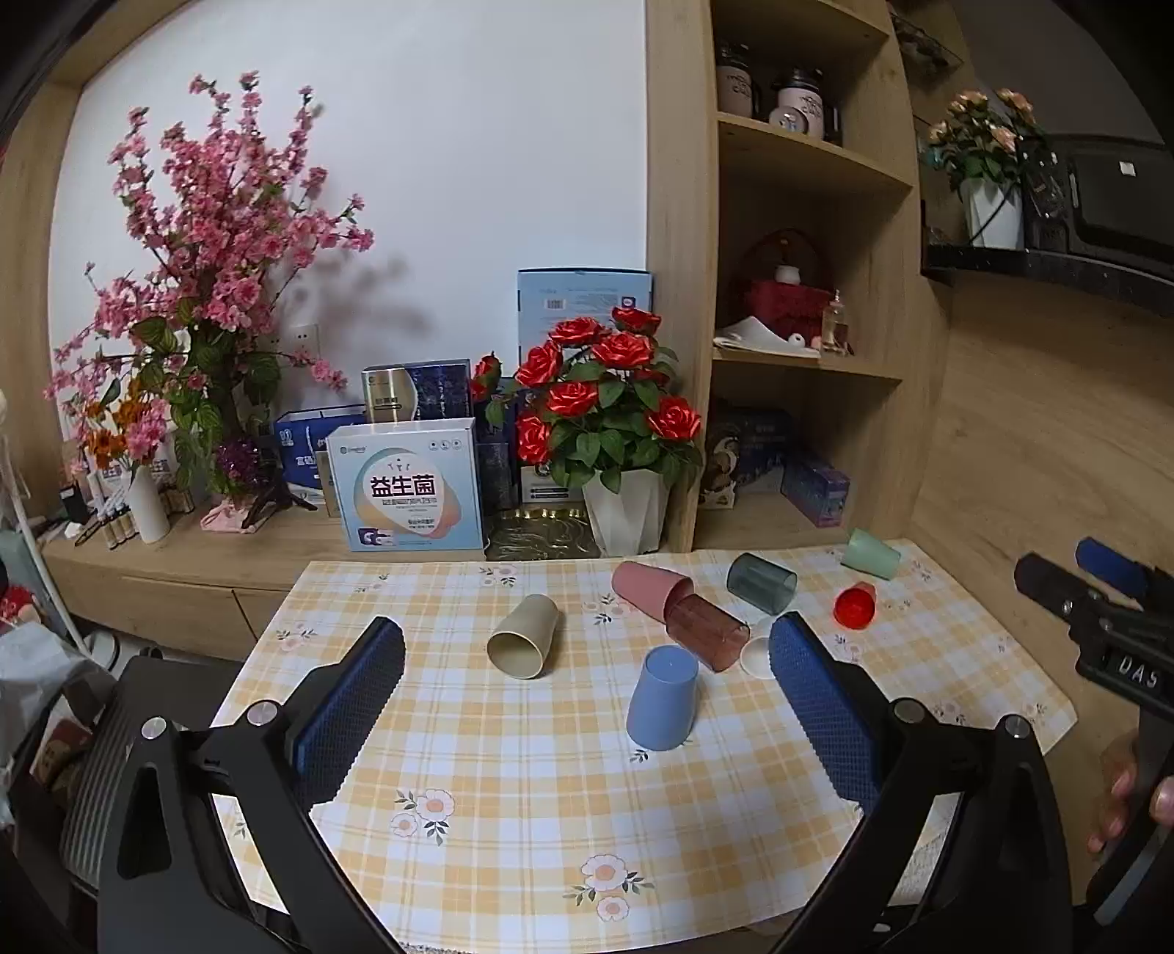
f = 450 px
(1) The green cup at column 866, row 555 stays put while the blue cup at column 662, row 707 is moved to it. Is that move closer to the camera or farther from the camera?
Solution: Farther
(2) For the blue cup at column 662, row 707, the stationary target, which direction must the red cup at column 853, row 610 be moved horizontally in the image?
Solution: Left
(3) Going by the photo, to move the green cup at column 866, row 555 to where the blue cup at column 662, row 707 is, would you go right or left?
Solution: Left
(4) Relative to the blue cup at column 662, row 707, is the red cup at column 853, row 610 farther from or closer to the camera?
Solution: Farther
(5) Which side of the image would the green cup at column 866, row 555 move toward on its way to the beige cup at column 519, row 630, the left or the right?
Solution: Left
